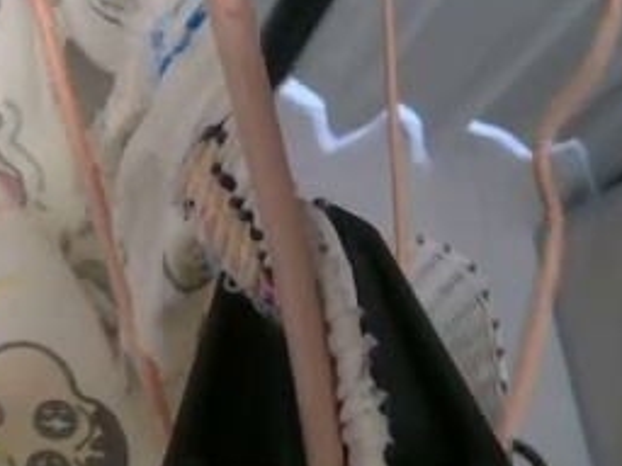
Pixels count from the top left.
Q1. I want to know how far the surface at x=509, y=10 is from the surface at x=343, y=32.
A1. about 0.25 metres

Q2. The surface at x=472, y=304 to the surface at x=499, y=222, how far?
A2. about 0.68 metres

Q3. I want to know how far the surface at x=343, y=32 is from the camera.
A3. about 1.27 metres

